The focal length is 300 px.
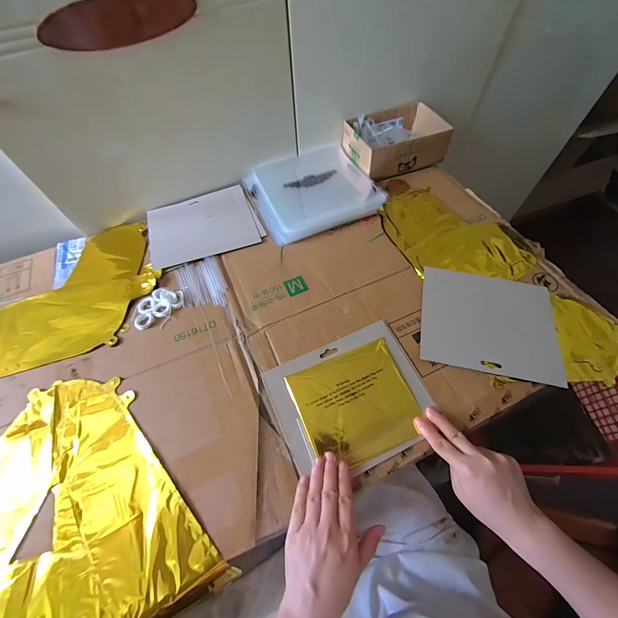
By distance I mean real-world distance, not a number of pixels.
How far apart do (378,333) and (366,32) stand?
58.3 cm

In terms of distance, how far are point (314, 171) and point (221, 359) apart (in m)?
0.487

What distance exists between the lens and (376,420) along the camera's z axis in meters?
0.388

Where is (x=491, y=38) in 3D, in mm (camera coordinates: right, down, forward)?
(377, -559, 614)

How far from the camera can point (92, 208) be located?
56.2 centimetres

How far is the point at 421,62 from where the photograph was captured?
2.070 ft

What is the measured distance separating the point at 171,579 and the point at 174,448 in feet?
0.419

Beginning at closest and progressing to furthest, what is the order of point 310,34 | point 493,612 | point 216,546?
1. point 216,546
2. point 493,612
3. point 310,34

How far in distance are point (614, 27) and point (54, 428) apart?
1491 mm

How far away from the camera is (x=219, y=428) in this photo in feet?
1.272

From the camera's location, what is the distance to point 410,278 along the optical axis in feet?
1.602

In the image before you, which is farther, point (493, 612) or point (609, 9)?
point (609, 9)

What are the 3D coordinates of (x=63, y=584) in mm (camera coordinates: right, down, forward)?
(-261, 293, 316)

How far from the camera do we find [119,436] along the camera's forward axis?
38.1 cm

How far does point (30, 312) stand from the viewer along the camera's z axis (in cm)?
49.0

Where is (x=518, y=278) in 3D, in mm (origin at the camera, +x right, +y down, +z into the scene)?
(349, -50, 495)

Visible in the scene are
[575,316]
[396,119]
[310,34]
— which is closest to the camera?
[575,316]

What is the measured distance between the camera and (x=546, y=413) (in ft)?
2.036

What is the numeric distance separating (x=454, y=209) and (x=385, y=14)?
38.7 cm

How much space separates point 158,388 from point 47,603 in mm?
231

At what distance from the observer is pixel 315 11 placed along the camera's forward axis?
0.537 m

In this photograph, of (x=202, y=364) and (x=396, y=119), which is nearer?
(x=202, y=364)

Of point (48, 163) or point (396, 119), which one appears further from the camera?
point (396, 119)
